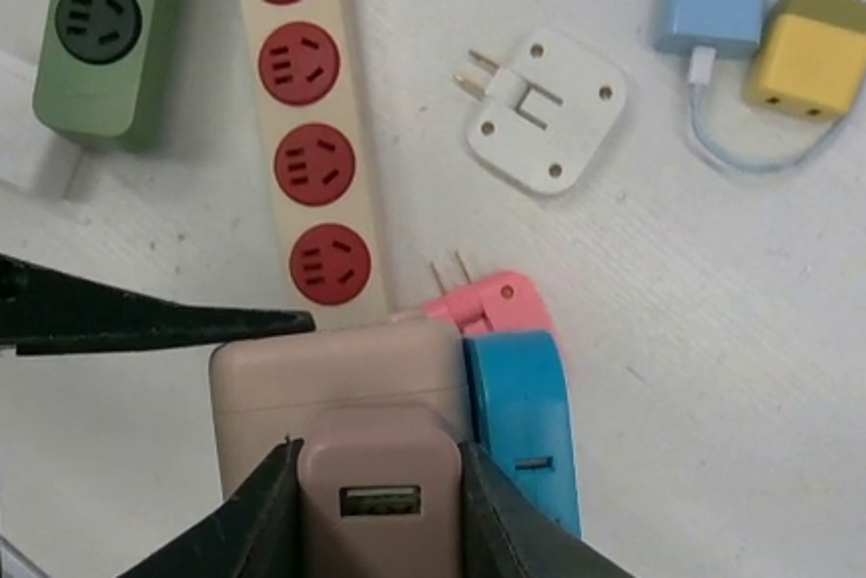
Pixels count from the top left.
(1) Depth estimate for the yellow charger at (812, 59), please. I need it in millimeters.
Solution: The yellow charger at (812, 59) appears at a camera distance of 324 mm.
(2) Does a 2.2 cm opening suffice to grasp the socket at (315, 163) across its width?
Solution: nope
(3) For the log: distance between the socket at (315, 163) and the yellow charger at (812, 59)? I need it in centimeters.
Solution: The socket at (315, 163) and the yellow charger at (812, 59) sit about 21.3 cm from each other.
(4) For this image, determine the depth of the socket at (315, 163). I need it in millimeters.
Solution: The distance from the camera to the socket at (315, 163) is 347 mm.
